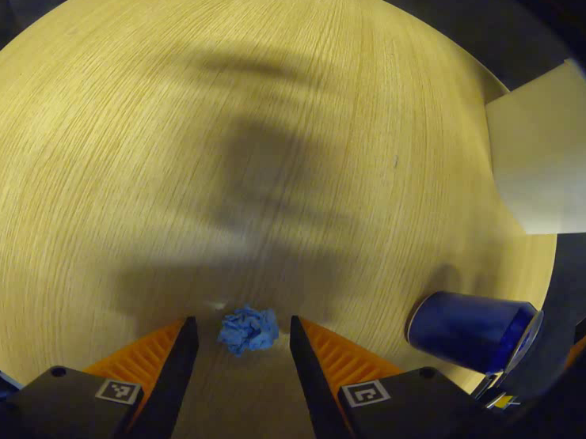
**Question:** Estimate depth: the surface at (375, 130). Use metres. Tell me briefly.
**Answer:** The range from the camera to the surface at (375, 130) is 0.224 m.

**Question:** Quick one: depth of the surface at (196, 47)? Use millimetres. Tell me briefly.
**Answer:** Relative to the camera, the surface at (196, 47) sits at a depth of 180 mm.

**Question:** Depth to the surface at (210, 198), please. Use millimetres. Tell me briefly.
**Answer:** The range from the camera to the surface at (210, 198) is 178 mm.

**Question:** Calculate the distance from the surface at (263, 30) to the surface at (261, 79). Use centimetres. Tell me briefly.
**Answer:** The 3D distance between the surface at (263, 30) and the surface at (261, 79) comes to 8.9 cm.

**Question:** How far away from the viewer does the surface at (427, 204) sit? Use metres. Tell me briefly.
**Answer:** From the viewpoint of this photo, the surface at (427, 204) is 0.238 m away.

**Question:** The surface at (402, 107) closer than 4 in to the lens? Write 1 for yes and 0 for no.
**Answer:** 0

